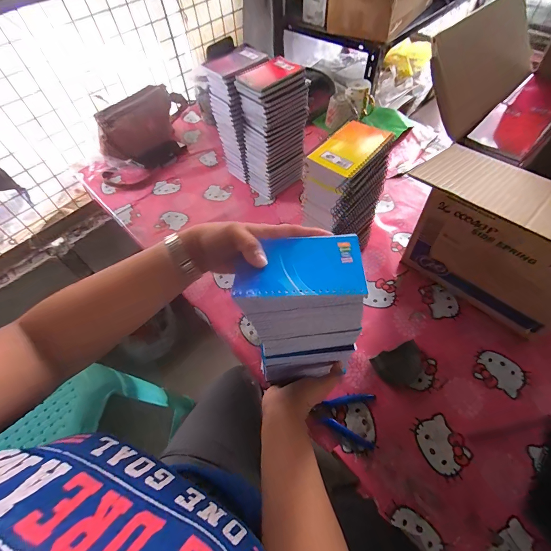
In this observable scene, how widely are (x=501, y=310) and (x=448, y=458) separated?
28.5 cm

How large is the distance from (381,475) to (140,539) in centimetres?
38.9

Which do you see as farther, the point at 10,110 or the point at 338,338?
the point at 10,110

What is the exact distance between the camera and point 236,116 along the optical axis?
72.3cm

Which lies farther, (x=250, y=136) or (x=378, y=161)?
(x=250, y=136)

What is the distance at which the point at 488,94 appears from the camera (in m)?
0.582

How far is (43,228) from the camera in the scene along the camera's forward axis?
1038 mm

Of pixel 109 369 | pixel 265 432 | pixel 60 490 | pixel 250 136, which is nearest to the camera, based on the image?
pixel 60 490

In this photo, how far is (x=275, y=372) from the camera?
0.471 m

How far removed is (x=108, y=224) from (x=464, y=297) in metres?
1.139

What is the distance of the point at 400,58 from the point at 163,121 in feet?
3.328

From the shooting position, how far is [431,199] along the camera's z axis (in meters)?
0.535

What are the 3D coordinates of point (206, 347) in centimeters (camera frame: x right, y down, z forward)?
(-28.9, 30.4, 127.5)

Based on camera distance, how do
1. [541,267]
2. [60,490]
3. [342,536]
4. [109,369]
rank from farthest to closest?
[109,369], [541,267], [342,536], [60,490]

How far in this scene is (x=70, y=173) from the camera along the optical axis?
99.1 centimetres

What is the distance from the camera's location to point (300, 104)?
0.692m

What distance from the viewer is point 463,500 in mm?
447

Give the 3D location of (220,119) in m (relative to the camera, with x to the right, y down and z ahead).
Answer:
(-0.137, -0.388, 0.750)

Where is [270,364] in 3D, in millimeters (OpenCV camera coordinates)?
(-8, 133, 450)

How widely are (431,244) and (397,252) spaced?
0.348 ft

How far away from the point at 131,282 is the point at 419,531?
1.707ft

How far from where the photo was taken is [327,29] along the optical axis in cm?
105.1

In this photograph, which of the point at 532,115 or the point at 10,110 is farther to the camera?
the point at 10,110
